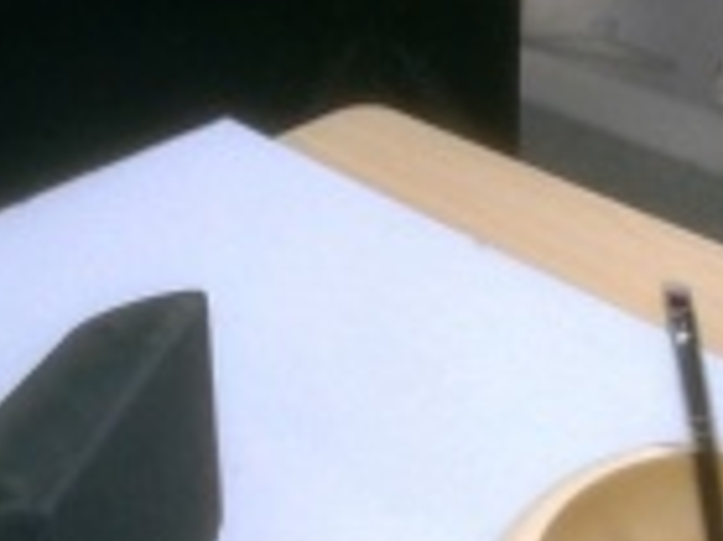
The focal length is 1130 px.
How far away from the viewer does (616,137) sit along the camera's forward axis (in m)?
2.032

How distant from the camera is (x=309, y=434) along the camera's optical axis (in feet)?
1.333

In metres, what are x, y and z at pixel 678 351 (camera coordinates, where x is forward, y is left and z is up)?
(0.414, -0.119, -0.030)

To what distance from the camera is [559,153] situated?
2021 mm

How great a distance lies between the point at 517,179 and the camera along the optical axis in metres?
0.585

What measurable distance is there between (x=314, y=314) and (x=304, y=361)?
31mm

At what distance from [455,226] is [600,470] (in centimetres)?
31.6

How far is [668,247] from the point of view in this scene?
521 mm

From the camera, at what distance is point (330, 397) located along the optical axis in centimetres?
42.2

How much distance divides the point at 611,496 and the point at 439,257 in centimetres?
26.3

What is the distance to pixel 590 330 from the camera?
0.442 meters

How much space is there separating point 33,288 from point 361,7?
1137 mm

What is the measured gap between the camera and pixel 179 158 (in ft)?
1.922

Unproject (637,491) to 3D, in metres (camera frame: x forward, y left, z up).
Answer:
(0.241, -0.060, -0.048)
